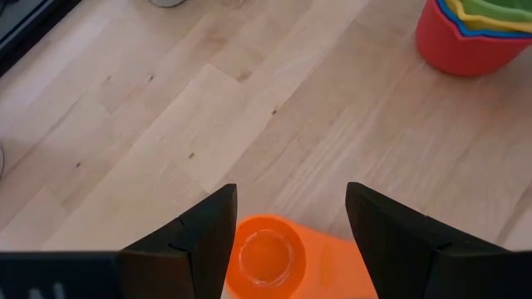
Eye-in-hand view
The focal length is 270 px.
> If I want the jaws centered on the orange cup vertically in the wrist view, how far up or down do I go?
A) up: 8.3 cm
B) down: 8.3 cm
B)
